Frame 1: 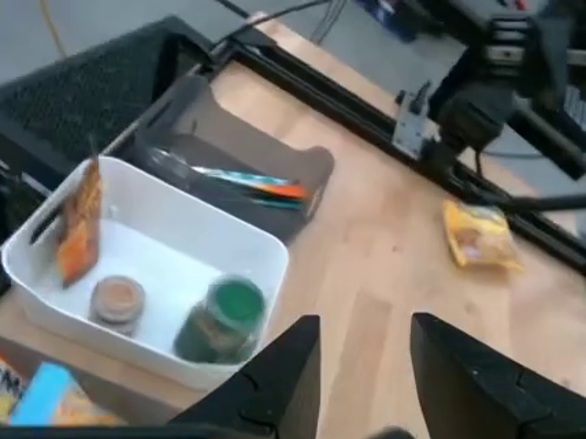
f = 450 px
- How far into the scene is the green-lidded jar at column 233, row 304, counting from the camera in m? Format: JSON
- {"estimate_m": 0.325}
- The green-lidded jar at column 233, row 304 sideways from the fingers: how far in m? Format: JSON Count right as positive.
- {"right_m": -0.075}
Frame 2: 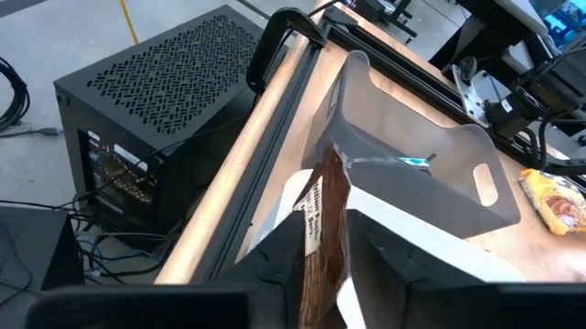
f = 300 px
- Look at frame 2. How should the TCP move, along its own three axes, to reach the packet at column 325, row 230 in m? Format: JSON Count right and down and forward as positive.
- {"right_m": 0.001, "down_m": 0.004, "forward_m": 0.000}
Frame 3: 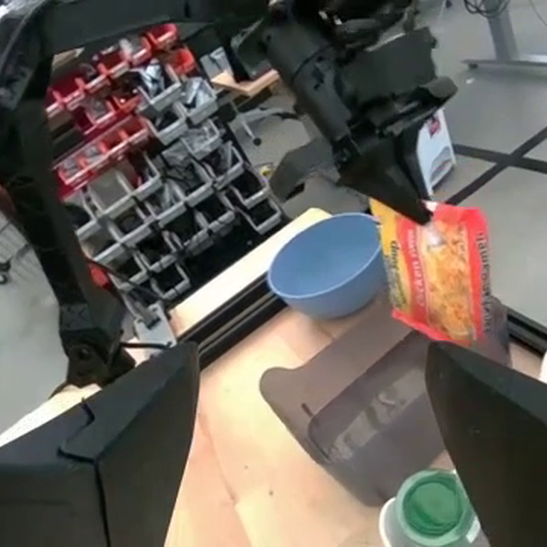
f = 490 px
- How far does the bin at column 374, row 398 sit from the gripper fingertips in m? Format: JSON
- {"estimate_m": 0.387}
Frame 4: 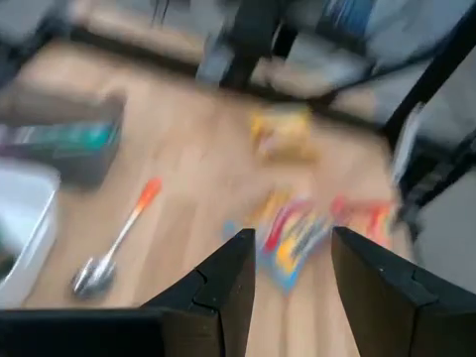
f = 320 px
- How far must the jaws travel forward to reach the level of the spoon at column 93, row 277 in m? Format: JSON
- {"estimate_m": 0.201}
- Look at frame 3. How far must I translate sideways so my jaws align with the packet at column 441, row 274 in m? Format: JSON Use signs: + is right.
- {"right_m": 0.132}
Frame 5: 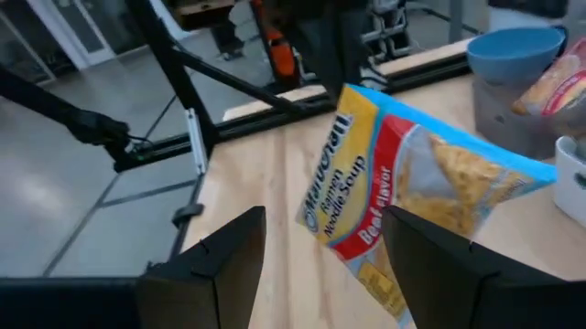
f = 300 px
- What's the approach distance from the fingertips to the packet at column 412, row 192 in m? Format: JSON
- {"estimate_m": 0.041}
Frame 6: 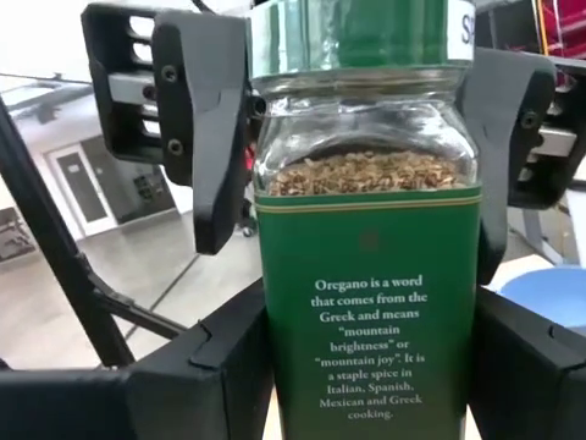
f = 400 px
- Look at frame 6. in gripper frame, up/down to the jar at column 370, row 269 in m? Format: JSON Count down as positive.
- {"down_m": -0.021}
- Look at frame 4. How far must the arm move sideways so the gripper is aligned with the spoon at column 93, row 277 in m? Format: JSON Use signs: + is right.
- {"right_m": -0.198}
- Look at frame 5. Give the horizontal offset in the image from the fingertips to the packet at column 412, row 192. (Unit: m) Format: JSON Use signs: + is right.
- {"right_m": 0.050}
